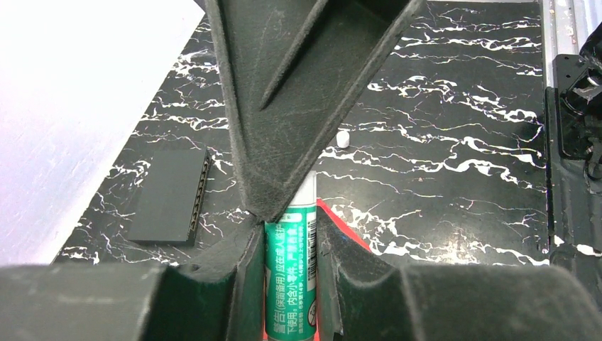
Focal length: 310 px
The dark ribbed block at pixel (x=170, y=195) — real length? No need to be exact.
0.16 meters

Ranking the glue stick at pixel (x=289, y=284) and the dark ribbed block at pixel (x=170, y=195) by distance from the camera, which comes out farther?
the dark ribbed block

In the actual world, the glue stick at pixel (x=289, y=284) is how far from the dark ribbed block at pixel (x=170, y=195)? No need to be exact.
0.43 meters

